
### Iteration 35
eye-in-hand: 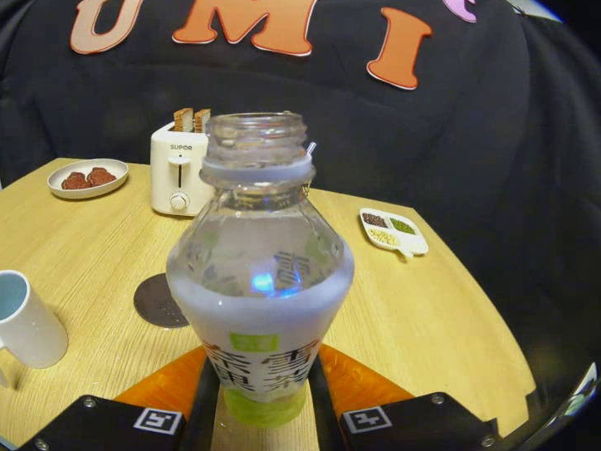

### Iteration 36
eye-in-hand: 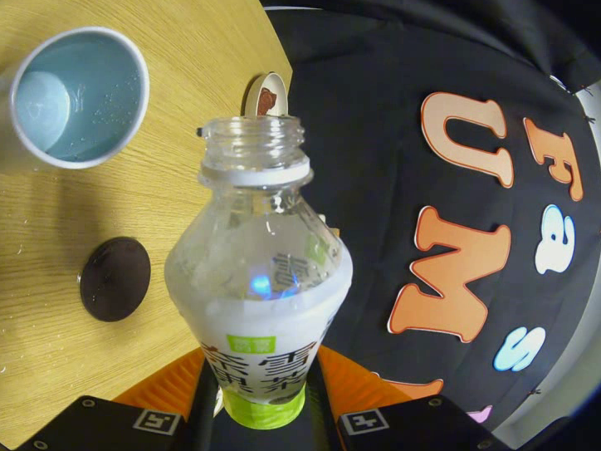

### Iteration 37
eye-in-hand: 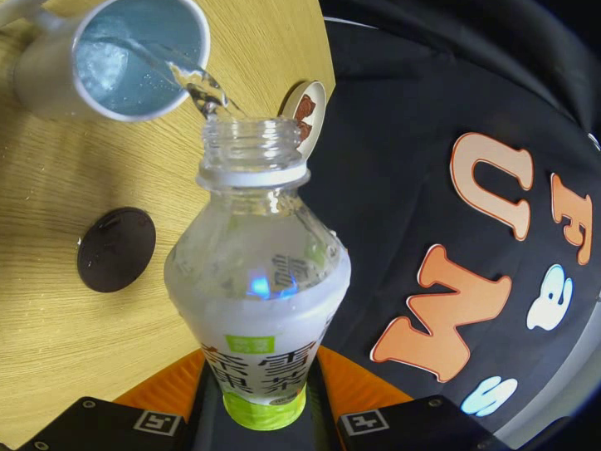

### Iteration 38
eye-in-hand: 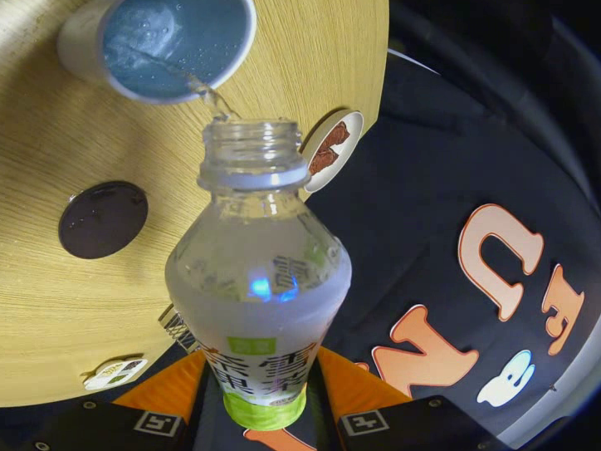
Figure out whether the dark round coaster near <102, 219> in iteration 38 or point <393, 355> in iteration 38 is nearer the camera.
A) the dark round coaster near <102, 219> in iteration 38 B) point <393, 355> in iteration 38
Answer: A) the dark round coaster near <102, 219> in iteration 38
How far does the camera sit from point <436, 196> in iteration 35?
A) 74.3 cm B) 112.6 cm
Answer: A) 74.3 cm
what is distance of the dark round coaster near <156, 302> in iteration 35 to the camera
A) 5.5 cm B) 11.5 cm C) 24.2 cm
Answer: C) 24.2 cm
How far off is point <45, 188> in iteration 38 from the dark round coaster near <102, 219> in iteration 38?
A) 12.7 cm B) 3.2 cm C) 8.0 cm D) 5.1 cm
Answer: C) 8.0 cm
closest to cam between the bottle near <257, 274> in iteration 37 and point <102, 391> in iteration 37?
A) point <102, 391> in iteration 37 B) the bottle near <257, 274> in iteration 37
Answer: B) the bottle near <257, 274> in iteration 37
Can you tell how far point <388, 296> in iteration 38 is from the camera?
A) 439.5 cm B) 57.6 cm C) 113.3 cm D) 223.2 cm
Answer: B) 57.6 cm
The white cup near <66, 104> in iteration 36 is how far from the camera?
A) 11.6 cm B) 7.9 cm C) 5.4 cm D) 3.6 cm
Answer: A) 11.6 cm
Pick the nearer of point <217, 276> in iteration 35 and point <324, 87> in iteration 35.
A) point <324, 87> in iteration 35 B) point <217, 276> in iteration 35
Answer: B) point <217, 276> in iteration 35
